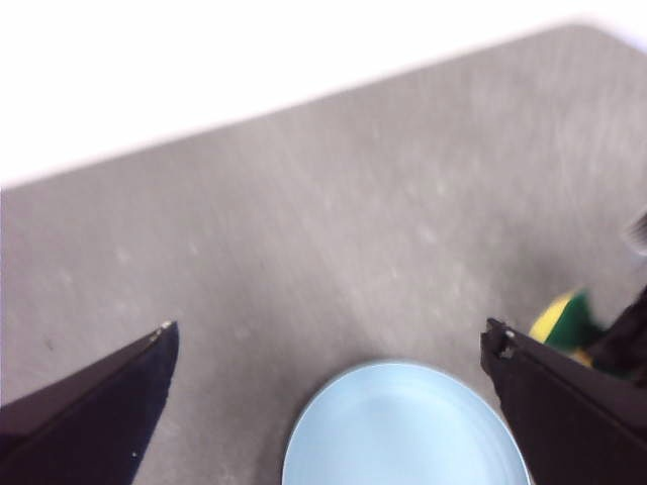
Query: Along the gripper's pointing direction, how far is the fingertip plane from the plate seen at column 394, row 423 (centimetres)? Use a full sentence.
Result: The along-axis distance from the fingertips to the plate works out to 22.0 centimeters.
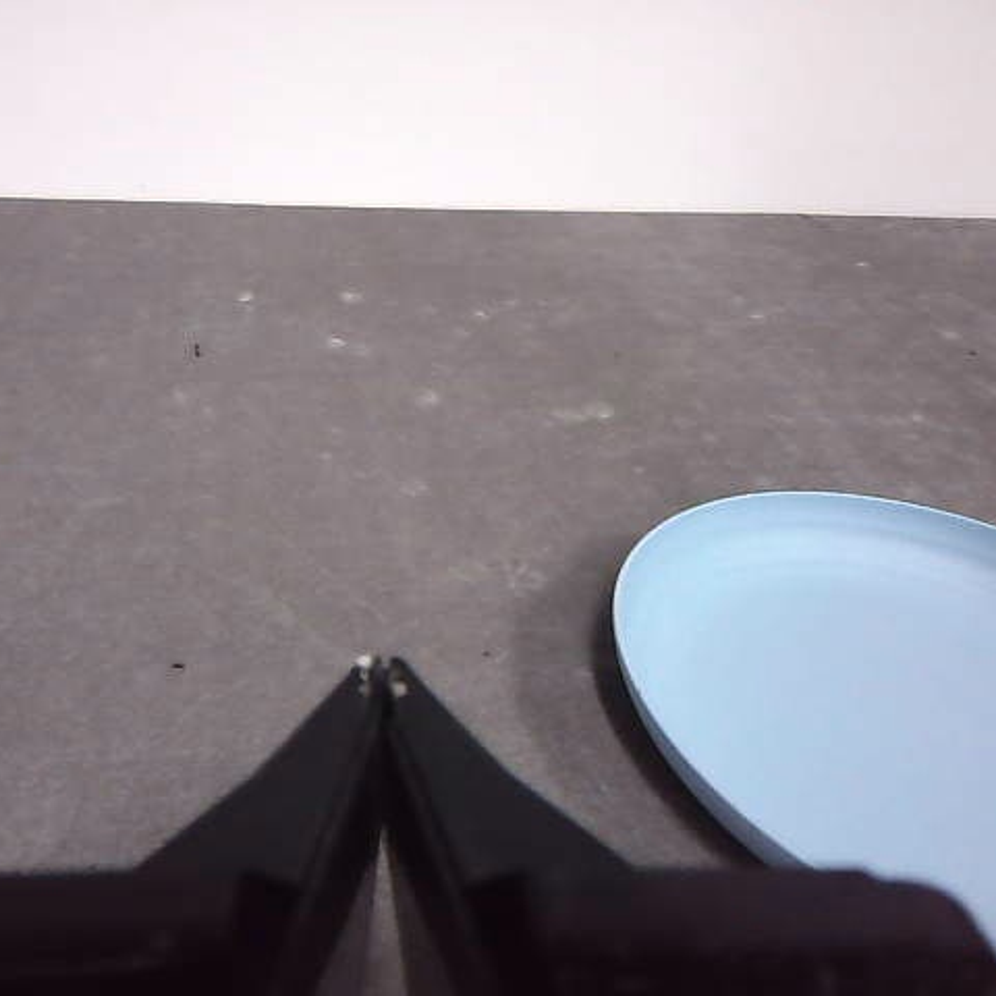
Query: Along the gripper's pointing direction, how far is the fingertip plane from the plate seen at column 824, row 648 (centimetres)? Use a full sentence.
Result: The along-axis distance from the fingertips to the plate works out to 17.0 centimeters.
